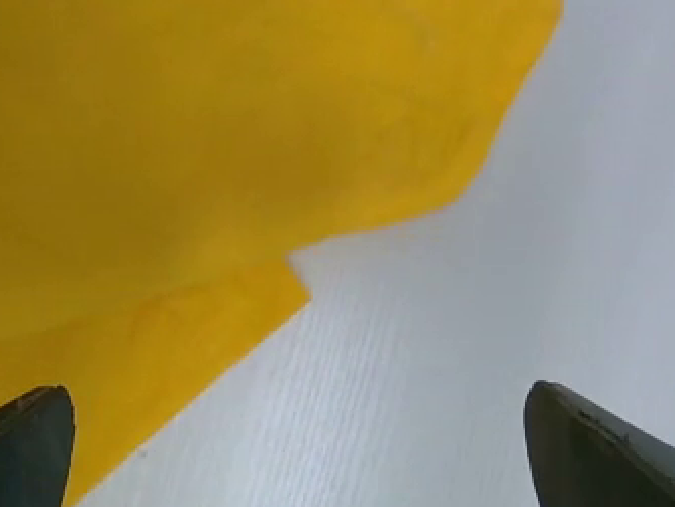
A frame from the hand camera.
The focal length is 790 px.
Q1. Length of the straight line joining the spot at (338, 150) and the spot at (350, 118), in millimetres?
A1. 13 millimetres.

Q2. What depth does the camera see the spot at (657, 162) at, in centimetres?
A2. 34.9 centimetres.

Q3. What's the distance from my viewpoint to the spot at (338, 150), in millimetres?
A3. 291 millimetres.

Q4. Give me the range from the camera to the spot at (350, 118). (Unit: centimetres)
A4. 29.2 centimetres.

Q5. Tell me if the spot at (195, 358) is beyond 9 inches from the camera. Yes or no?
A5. Yes.

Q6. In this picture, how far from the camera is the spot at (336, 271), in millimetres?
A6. 296 millimetres.

